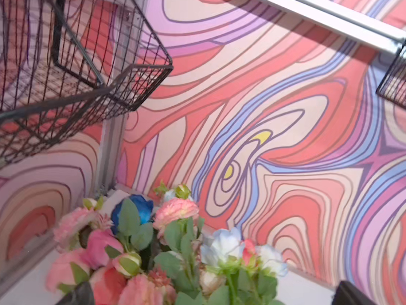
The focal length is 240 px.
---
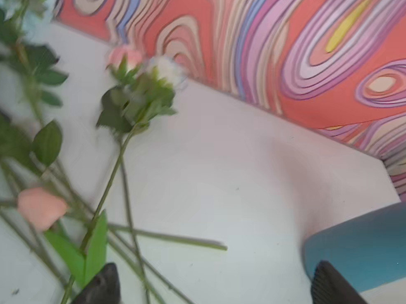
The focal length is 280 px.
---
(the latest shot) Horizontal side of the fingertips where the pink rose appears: left
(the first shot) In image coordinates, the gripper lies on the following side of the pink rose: right.
